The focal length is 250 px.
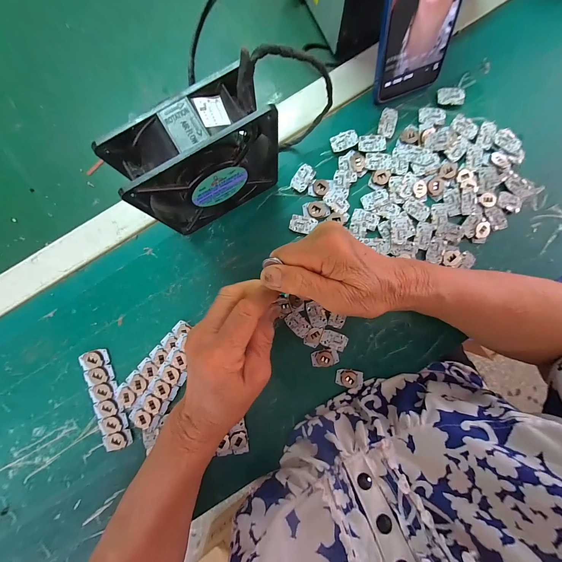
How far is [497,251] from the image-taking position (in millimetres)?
285

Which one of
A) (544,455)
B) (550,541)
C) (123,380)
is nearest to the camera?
(550,541)

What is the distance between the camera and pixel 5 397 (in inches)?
10.69

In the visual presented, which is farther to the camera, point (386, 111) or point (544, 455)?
point (386, 111)

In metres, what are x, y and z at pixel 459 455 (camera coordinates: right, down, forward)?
(0.135, 0.132, 0.188)

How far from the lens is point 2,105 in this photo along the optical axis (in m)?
0.288

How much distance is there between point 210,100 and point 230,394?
209mm

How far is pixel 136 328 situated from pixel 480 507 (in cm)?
32.5

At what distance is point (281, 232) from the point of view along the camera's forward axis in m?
0.278

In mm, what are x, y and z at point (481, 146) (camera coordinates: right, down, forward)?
(225, -152, 280)

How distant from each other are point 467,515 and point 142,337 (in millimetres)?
308

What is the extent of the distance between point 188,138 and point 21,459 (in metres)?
0.377

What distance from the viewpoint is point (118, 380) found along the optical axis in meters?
0.271

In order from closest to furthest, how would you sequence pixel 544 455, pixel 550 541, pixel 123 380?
pixel 550 541 → pixel 544 455 → pixel 123 380

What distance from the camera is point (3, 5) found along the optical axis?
0.963ft

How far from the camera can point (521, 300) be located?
21.9 centimetres

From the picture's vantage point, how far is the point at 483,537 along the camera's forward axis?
148mm

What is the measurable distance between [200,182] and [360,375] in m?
0.251

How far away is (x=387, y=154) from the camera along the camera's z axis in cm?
27.7

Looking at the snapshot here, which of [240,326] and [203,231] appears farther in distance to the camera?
[203,231]

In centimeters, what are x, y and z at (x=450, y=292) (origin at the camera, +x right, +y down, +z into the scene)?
(14.0, 1.0, 20.5)

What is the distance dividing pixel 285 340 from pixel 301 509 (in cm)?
14.8

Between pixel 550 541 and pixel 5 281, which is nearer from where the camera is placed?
pixel 550 541
